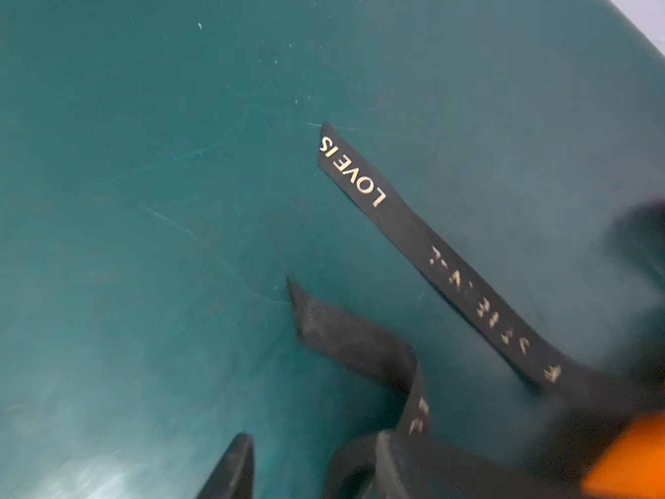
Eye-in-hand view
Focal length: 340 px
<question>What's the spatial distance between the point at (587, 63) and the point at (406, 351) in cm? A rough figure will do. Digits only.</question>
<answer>29</answer>
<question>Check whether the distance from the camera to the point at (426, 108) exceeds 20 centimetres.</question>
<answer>yes</answer>
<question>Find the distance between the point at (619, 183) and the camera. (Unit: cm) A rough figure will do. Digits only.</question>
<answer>27</answer>
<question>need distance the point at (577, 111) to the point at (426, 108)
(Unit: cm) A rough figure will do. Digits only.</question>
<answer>13</answer>
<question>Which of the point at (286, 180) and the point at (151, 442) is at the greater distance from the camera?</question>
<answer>point at (286, 180)</answer>
